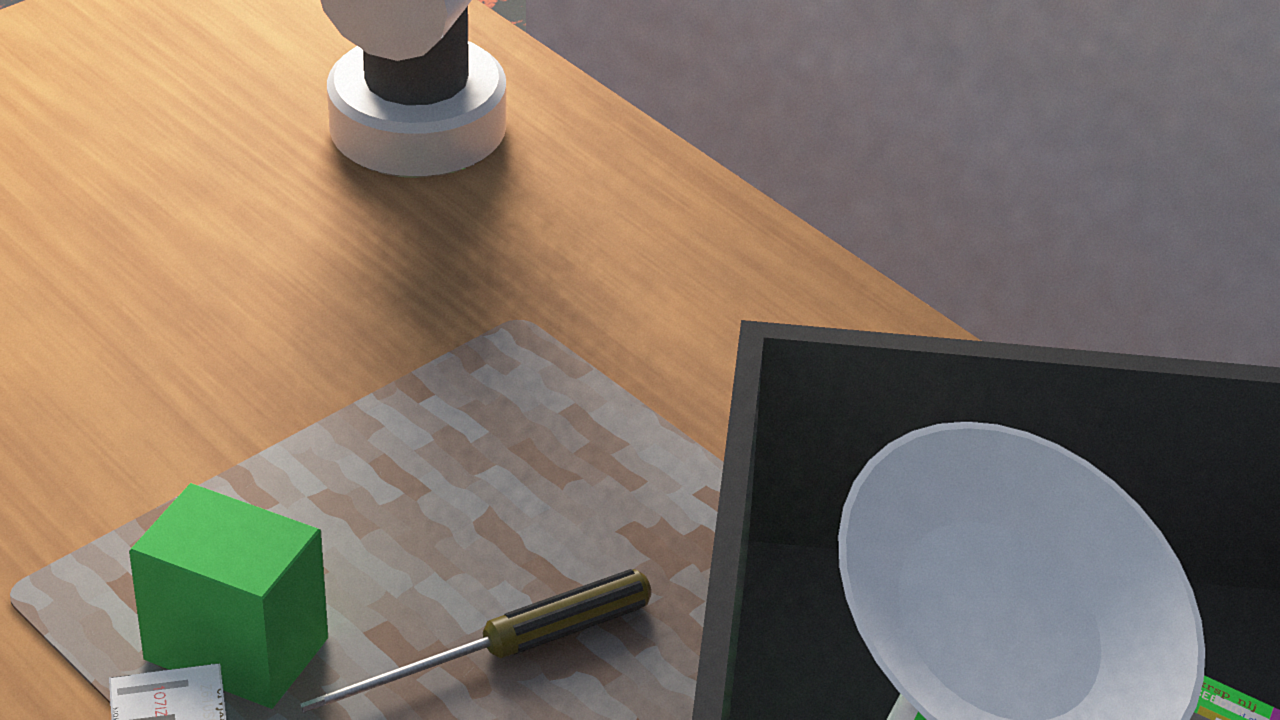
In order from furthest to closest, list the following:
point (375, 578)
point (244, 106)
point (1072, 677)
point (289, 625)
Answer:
point (244, 106) → point (375, 578) → point (289, 625) → point (1072, 677)

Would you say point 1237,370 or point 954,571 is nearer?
point 954,571

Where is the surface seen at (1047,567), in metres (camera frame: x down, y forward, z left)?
(0.080, 1.016, -0.157)

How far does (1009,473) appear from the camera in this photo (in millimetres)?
1022

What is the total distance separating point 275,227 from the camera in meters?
1.346

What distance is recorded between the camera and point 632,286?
1.317 meters

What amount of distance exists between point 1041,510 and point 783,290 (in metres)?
0.320

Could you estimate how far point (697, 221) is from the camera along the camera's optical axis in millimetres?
1360

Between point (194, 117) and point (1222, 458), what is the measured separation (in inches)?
23.71

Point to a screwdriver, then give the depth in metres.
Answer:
[528, 627], 1.107 metres

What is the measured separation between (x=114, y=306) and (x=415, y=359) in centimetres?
15.4

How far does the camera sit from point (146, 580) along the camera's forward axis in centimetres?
107.3

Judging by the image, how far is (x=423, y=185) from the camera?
54.25 inches

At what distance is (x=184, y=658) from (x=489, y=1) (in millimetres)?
1781

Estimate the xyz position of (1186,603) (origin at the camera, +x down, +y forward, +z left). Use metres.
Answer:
(0.093, 1.006, -0.209)

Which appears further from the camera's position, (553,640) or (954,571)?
(553,640)

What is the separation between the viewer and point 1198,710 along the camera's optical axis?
39.57 inches

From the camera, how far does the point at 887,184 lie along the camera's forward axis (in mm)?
1582
